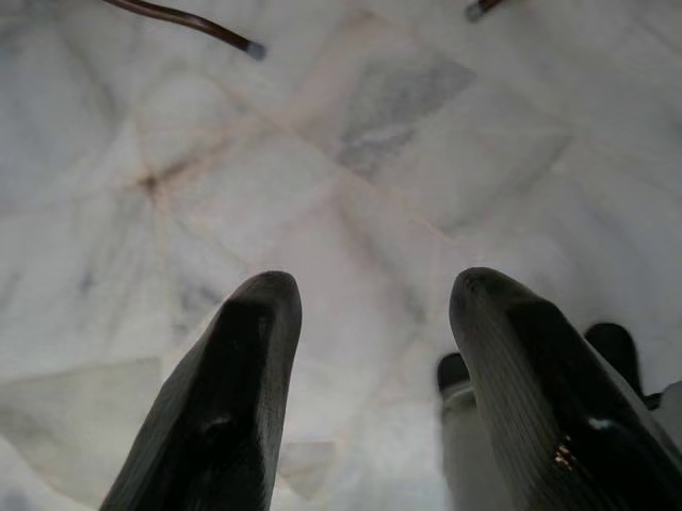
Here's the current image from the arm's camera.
Query: Guess how far the marble floor near <426, 139> is from the lens.
Options: 71.5 cm | 38.3 cm
Result: 71.5 cm
Query: Could you work out the distance between the spot at pixel <278, 210> and the marble floor near <426, 139>?
Options: 27.4 cm | 14.4 cm | 7.6 cm
Result: 27.4 cm
Query: At what distance from the camera does the spot at pixel <350, 284> appear?
Options: 128.7 cm | 69.7 cm | 237.7 cm
Result: 69.7 cm
Query: I'd like the distance from the camera to the spot at pixel <11, 59>.
Options: 90.8 cm | 34.6 cm | 56.0 cm
Result: 90.8 cm
Query: Nearer to camera: the spot at pixel <399, 122>, or the spot at pixel <118, 103>?
Options: the spot at pixel <399, 122> | the spot at pixel <118, 103>
Result: the spot at pixel <399, 122>
Query: How far away from the viewer does the spot at pixel <313, 36> sit?
Options: 80.8 cm | 38.6 cm
Result: 80.8 cm
